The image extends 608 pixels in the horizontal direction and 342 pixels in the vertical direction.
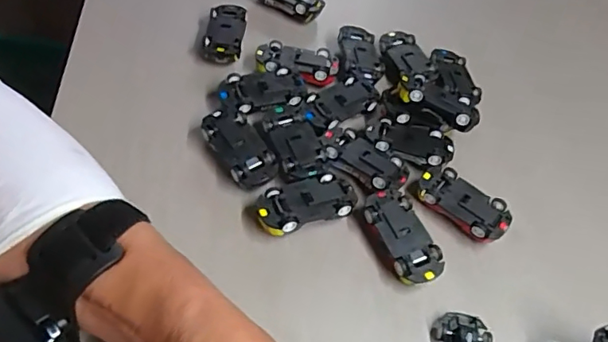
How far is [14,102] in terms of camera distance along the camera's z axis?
30.6 centimetres

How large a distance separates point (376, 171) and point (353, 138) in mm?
33

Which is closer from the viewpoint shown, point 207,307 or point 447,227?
point 207,307

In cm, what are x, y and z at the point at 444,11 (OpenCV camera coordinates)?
(18.8, -21.3, 72.6)

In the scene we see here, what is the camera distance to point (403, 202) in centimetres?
35.2

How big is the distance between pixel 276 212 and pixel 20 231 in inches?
5.55

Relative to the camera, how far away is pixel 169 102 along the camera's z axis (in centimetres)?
40.2

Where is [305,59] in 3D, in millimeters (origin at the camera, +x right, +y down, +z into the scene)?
(1, -87, 424)

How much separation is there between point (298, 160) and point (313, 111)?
0.05 metres

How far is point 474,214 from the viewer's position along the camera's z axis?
1.183 feet

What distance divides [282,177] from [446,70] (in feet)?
0.59

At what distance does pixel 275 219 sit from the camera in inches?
13.08

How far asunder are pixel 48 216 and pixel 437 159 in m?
0.25

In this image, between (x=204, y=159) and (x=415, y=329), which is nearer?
(x=415, y=329)

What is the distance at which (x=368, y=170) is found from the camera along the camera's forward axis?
0.37 metres

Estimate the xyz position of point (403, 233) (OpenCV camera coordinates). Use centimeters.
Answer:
(6.2, 3.9, 34.2)

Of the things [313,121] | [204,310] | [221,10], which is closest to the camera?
[204,310]

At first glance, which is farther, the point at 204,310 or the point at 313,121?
the point at 313,121

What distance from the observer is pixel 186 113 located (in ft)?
1.29

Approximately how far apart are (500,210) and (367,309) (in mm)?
118

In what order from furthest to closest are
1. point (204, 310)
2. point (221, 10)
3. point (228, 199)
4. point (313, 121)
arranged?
point (221, 10), point (313, 121), point (228, 199), point (204, 310)

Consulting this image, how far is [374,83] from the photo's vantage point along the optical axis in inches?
16.83

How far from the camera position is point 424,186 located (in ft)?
1.23
